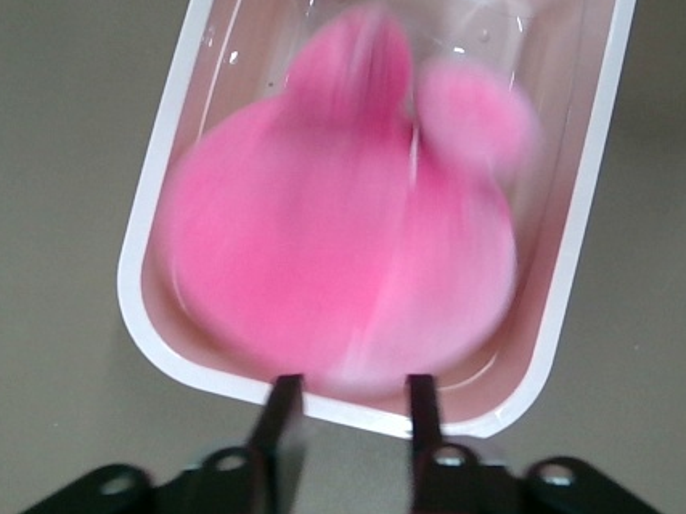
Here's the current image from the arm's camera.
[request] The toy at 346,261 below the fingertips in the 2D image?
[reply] no
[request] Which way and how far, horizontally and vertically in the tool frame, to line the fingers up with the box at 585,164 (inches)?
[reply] 4.6 in to the right, 1.9 in up
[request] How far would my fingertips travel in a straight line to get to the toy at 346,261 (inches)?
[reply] 4.8 in
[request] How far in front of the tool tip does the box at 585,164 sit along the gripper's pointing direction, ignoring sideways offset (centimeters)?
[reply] 18.6 cm
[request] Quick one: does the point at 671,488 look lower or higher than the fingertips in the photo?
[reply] lower
